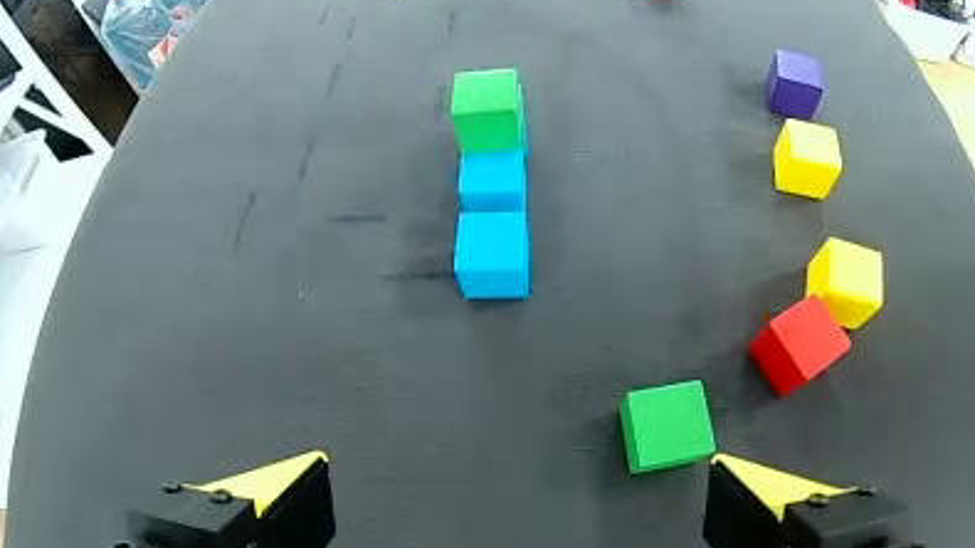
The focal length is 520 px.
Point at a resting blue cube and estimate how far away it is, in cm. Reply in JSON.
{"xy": [489, 238], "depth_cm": 23.0}
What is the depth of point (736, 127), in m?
0.287
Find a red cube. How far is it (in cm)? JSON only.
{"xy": [803, 336], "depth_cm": 19.4}
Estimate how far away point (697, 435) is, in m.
0.182
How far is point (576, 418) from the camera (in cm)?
21.8
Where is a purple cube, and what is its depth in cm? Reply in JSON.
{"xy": [793, 75], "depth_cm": 26.5}
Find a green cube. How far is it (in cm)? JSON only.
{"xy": [667, 420], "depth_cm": 18.6}
